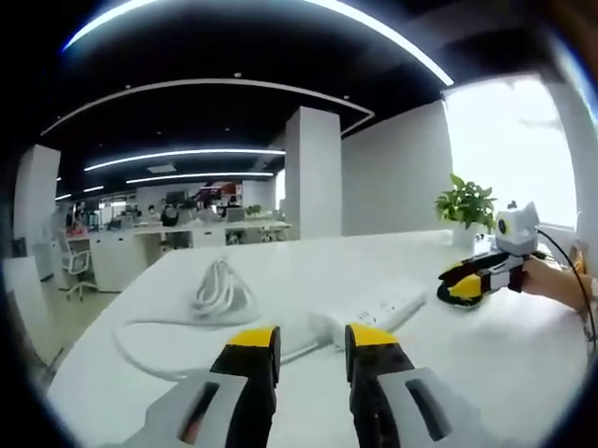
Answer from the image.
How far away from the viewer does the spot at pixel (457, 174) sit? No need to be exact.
182 cm.
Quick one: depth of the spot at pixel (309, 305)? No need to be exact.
31 cm.
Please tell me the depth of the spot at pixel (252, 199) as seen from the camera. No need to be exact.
496 cm.
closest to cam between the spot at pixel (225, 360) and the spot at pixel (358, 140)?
The spot at pixel (225, 360).
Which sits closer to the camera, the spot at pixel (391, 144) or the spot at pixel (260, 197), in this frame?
The spot at pixel (391, 144).
